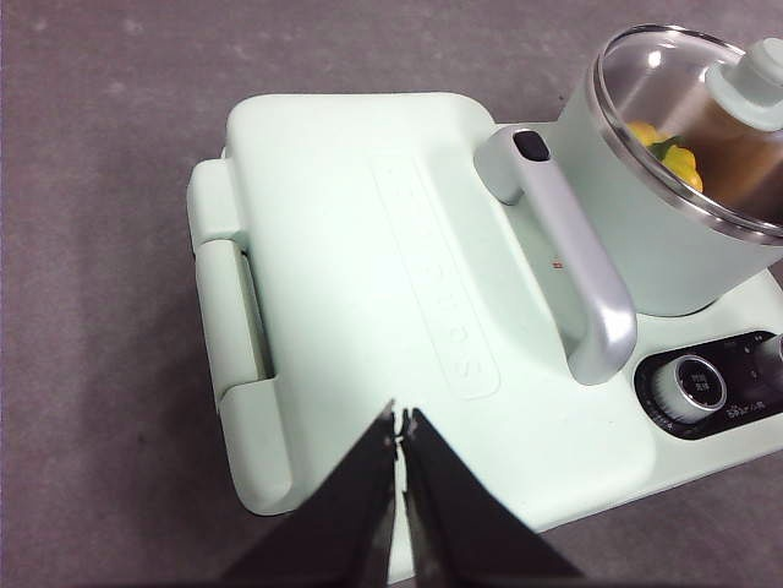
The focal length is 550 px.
### Depth estimate for the lid, please. [cm]
35.5 cm

### How much jaw opening does the knob located at x=689, y=388 require, in cm?
3.8 cm

### Camera distance of the knob located at x=689, y=388, in cm?
29.8 cm

